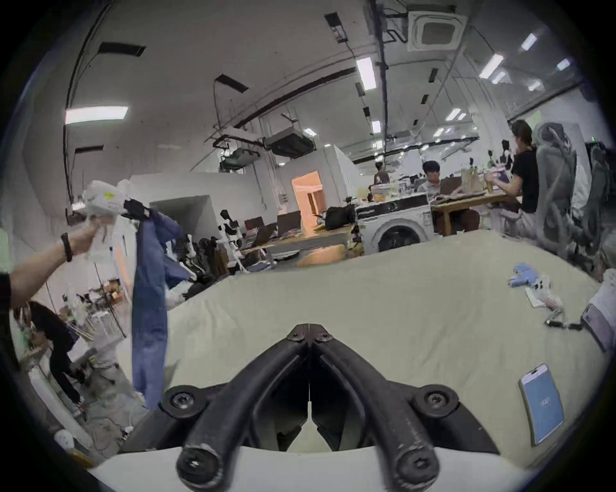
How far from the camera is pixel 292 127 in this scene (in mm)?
4670

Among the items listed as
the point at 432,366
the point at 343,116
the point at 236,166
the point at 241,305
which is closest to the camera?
the point at 432,366

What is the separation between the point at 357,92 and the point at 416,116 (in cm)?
342.8

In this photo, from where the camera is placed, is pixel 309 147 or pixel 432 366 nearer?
pixel 432 366

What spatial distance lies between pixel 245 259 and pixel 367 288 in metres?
3.58

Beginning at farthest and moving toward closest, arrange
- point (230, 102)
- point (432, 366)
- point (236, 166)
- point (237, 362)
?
1. point (236, 166)
2. point (230, 102)
3. point (237, 362)
4. point (432, 366)

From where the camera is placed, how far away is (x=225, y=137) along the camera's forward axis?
4000 millimetres

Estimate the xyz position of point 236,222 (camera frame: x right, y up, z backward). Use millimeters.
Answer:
(-1625, 554, -3959)

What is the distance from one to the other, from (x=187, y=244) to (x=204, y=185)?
2616mm

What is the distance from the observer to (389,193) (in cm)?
140.2

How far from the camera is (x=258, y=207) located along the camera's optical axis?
6.45 m

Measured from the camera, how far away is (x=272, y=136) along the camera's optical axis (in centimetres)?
492.9

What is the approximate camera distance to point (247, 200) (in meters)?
6.06

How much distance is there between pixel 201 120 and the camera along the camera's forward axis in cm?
465.9

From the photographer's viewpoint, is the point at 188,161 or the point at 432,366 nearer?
the point at 432,366

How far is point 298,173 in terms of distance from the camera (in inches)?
253.34

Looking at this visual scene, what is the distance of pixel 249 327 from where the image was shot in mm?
584

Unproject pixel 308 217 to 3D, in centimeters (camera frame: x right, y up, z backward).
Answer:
(3.7, 107.4, -685.9)

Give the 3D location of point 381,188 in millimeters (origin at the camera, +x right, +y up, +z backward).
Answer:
(631, 495, -1423)

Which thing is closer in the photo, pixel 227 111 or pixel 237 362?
pixel 237 362

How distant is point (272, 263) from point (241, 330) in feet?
4.14

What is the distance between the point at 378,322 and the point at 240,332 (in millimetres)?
451

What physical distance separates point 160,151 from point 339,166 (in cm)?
694.5
